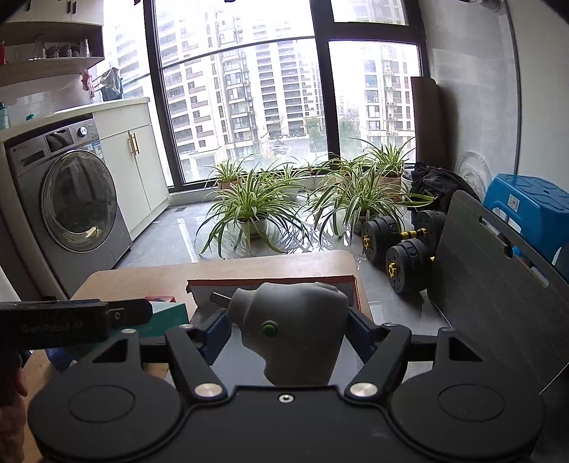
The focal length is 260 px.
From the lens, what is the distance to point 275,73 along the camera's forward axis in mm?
1477

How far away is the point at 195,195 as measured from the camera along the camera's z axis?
6.181 ft

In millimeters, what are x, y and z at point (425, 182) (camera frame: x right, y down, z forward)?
(660, -319, 1107)

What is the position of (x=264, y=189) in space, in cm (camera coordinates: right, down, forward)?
(-10.4, -29.0, 125.9)

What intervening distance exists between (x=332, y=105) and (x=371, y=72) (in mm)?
372

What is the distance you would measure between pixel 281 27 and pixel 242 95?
0.57 m

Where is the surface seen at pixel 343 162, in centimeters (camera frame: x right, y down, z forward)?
(35.3, -53.7, 155.0)

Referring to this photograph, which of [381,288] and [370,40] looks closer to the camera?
[381,288]

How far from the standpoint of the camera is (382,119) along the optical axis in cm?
157.0

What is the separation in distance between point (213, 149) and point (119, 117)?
74.3 cm

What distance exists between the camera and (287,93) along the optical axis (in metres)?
1.55

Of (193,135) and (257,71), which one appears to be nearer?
(257,71)

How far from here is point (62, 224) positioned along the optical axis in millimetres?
844

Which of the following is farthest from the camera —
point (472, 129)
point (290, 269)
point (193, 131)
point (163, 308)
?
point (193, 131)

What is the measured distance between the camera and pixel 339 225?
1.20 m

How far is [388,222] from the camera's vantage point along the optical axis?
3.072 ft

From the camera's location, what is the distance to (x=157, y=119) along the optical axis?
5.411 ft

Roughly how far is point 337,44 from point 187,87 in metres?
1.08

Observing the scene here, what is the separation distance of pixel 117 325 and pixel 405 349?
0.476ft

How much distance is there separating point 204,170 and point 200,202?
24.6 cm

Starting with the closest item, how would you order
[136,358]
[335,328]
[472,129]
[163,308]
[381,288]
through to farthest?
[136,358]
[335,328]
[163,308]
[381,288]
[472,129]

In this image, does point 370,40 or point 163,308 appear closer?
point 163,308

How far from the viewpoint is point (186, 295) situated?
1.307 ft
